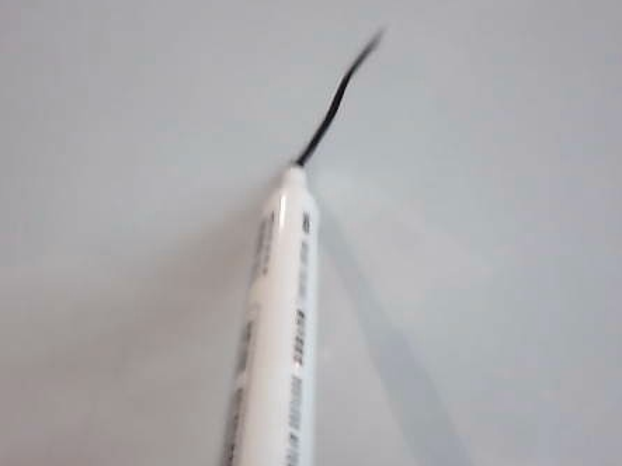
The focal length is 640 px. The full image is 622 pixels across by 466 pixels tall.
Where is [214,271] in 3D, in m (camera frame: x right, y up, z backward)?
(-0.031, -0.013, -0.207)

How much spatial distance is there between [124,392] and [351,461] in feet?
0.265

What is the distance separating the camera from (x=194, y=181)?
0.209 metres

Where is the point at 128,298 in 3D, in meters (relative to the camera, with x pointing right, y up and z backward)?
(-0.061, -0.022, -0.215)

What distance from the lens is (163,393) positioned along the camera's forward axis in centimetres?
21.2

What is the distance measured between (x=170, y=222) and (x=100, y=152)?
3.3 cm

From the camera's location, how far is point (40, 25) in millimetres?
221

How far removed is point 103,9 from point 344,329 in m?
0.132

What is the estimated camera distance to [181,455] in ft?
0.691

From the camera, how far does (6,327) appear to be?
0.229 meters

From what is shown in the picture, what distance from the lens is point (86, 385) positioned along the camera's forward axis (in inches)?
8.65

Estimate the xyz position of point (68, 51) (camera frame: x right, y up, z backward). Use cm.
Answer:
(-8.1, 6.1, -21.9)

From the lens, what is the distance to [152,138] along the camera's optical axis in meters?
0.212

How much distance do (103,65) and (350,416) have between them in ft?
0.459

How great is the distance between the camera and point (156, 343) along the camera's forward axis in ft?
0.696

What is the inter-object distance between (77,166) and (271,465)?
148 millimetres

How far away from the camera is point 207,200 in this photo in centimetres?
20.8

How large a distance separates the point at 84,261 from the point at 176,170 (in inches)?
1.77
